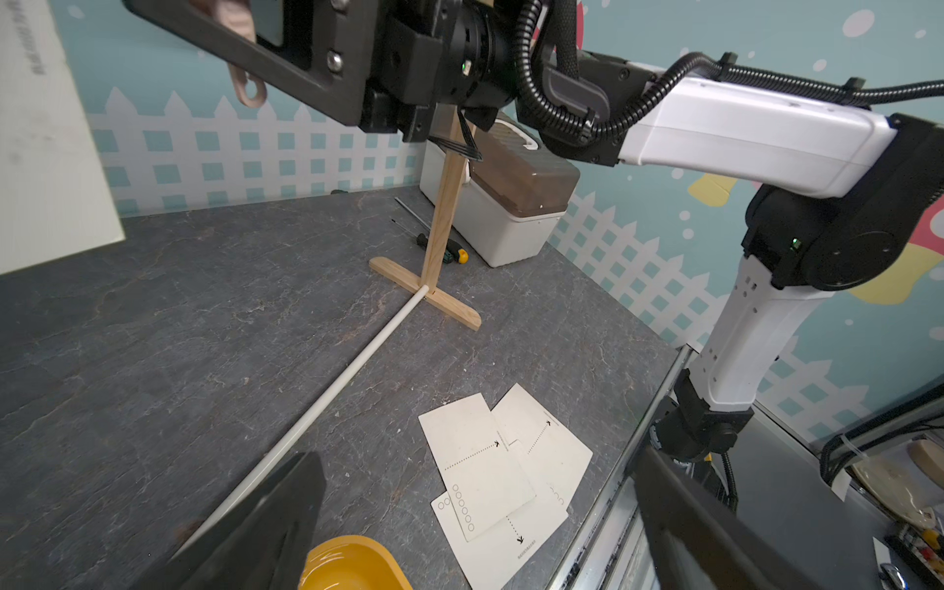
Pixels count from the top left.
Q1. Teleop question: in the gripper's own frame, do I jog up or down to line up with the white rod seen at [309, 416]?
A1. Shift down.

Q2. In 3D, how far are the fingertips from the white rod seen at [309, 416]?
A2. 337 millimeters from the fingertips.

